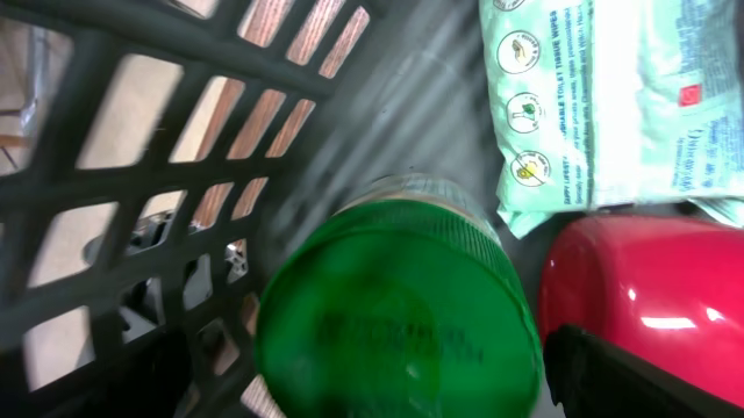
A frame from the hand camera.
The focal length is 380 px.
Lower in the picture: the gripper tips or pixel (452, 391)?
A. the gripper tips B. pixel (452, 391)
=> B
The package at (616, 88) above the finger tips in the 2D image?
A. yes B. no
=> A
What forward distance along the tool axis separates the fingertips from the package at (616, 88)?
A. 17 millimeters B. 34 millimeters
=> B
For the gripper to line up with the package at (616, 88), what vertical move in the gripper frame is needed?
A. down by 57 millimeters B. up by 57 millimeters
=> B
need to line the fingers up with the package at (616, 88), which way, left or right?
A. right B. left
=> A
